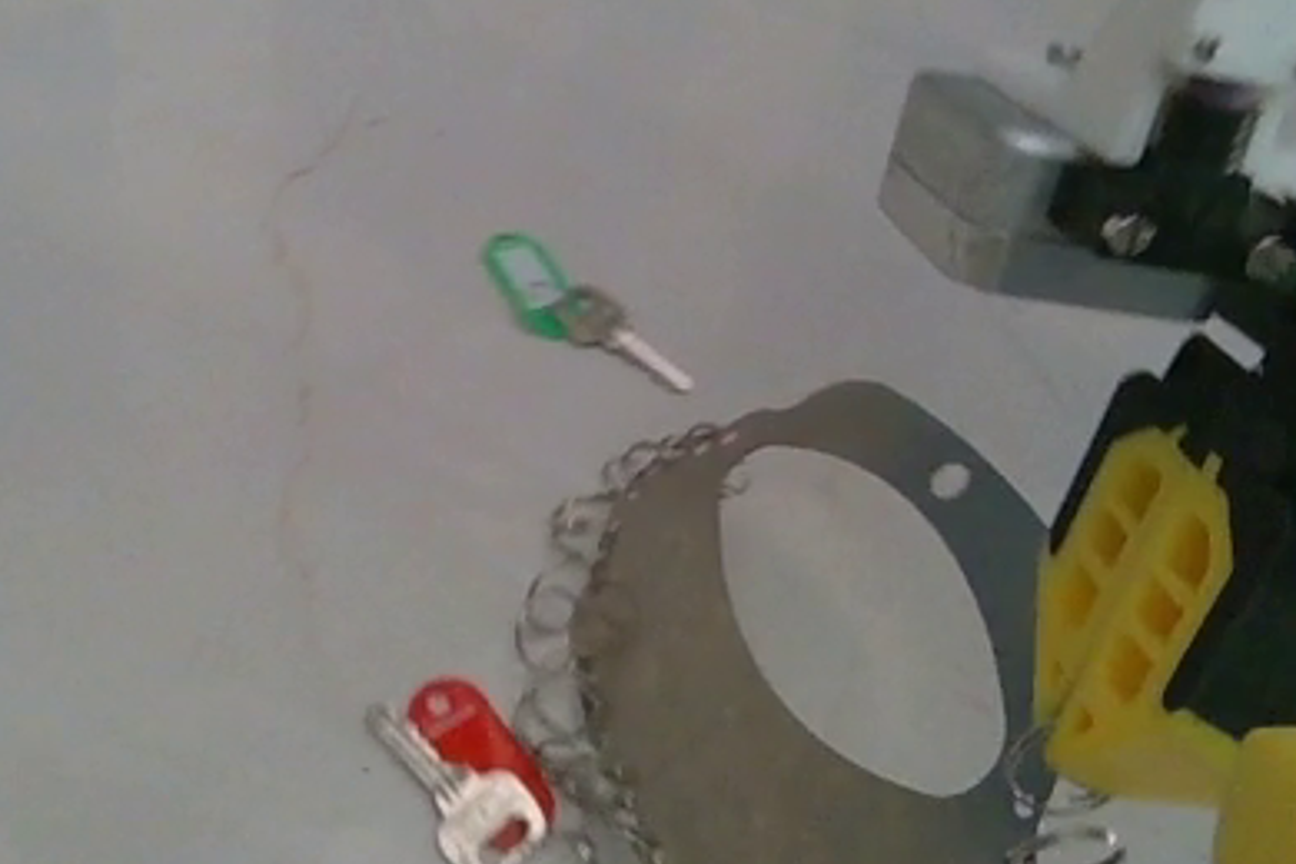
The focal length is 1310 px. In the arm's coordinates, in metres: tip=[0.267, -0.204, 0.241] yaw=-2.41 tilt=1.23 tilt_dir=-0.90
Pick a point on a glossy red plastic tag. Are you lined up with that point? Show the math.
Glossy red plastic tag: at (463, 739)
Going straight down, the gripper lands: below the picture
Gap right in the picture ≈ 0.014 m
Gap up in the picture ≈ 0.115 m
Picture right, in the arm's axes = (cos(yaw), sin(yaw)) = (cos(-2.41), sin(-2.41)) = (-0.744, -0.668)
Picture up, in the arm's axes = (-sin(yaw), cos(yaw)) = (0.668, -0.744)
Move = gap right · picture right + gap up · picture up = 0.014 · (-0.744, -0.668) + 0.115 · (0.668, -0.744) = (0.066, -0.095) m
New position = tip + move = (0.267, -0.204) + (0.066, -0.095) = (0.333, -0.299) m
Distance to move = √(0.066² + (-0.095)²) = 0.116 m
Lined up (within 0.02 m)? 0.116 ≥ 0.02, so no
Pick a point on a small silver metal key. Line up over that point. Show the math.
Small silver metal key: at (596, 320)
Going straight down, the gripper lands: below the picture
Gap right in the picture ≈ 0.051 m
Gap up in the picture ≈ 0.267 m
Picture right, in the arm's axes = (cos(yaw), sin(yaw)) = (cos(-2.41), sin(-2.41)) = (-0.744, -0.668)
Picture up, in the arm's axes = (-sin(yaw), cos(yaw)) = (0.668, -0.744)
Move = gap right · picture right + gap up · picture up = 0.051 · (-0.744, -0.668) + 0.267 · (0.668, -0.744) = (0.140, -0.233) m
New position = tip + move = (0.267, -0.204) + (0.140, -0.233) = (0.407, -0.437) m
Distance to move = √(0.140² + (-0.233)²) = 0.272 m
Lined up before moving (within 0.02 m)? 0.272 ≥ 0.02, so no
